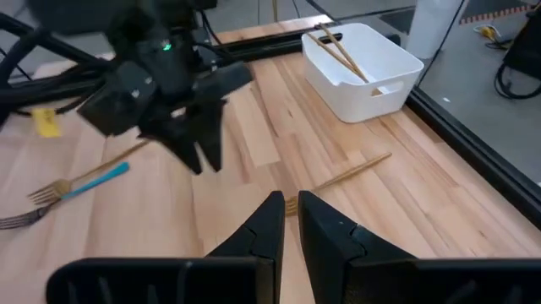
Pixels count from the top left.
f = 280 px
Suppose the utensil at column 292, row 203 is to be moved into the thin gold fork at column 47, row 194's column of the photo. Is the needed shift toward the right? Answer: no
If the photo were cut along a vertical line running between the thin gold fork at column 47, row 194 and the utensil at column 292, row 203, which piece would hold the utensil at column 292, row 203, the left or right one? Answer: right
